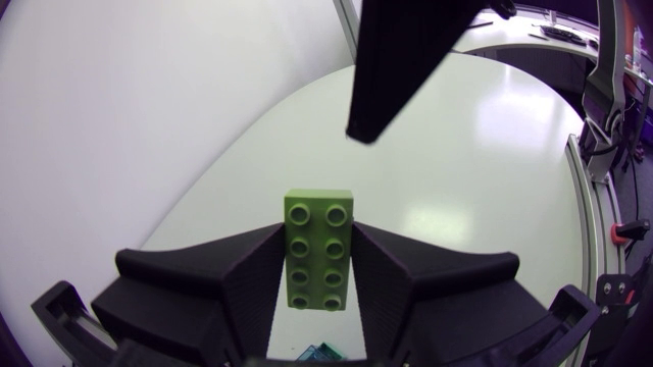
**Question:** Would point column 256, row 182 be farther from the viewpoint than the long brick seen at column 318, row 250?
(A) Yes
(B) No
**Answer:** A

